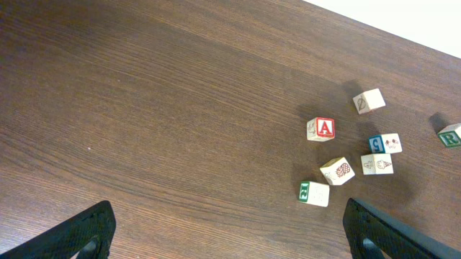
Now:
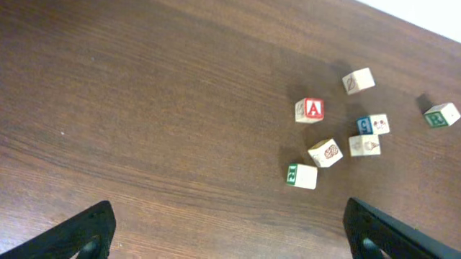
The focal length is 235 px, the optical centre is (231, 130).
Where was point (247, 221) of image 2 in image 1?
[260, 238]
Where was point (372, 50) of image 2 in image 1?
[382, 70]
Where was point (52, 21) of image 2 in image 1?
[85, 48]
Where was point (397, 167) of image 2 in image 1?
[412, 187]
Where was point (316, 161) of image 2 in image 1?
[328, 179]
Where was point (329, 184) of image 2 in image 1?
[342, 202]
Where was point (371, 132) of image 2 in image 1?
[383, 151]
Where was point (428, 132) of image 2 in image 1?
[443, 152]
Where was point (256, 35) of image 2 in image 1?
[269, 58]
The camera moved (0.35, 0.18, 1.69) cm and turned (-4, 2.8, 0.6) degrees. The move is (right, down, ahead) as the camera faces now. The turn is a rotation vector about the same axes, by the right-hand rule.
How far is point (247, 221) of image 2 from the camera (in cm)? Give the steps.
Match in image 1: (260, 238)
Lens distortion: small
Corrected for the turn = (260, 238) rotated by (4, -2.8, -0.6) degrees = (249, 218)
Shift in y = 218 - 221 = -3 px, too small to triangulate
Depth ≈ 32.5 cm
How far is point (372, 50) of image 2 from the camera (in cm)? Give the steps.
Match in image 1: (382, 70)
Lens distortion: small
Corrected for the turn = (382, 70) rotated by (4, -2.8, -0.6) degrees = (368, 53)
Shift in x = 368 - 372 = -4 px, too small to triangulate
Depth ≈ 42.5 cm
